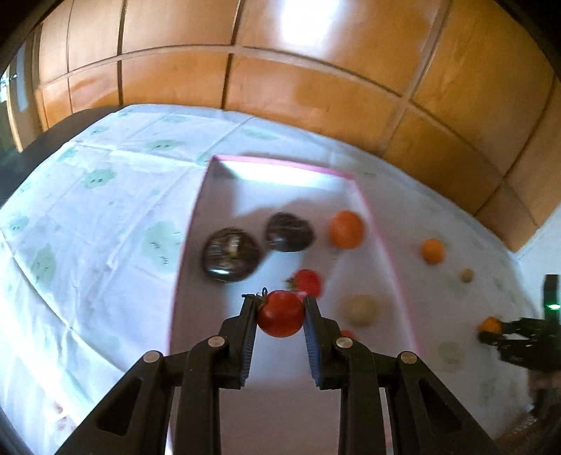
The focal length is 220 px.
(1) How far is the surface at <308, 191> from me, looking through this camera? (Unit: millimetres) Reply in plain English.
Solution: The surface at <308, 191> has a depth from the camera of 267mm.
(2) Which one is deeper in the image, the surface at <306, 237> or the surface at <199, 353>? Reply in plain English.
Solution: Between the surface at <199, 353> and the surface at <306, 237>, the one lying at greater depth is the surface at <306, 237>.
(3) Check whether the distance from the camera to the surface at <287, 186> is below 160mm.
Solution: nope
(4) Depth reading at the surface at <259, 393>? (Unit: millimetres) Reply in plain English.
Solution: Looking through the camera, the surface at <259, 393> is about 123mm away.
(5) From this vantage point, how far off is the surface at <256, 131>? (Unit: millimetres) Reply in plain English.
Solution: The estimated depth of the surface at <256, 131> from the camera is 354mm.
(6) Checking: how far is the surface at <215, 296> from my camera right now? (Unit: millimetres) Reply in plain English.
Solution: The photo places the surface at <215, 296> at a depth of 160mm.
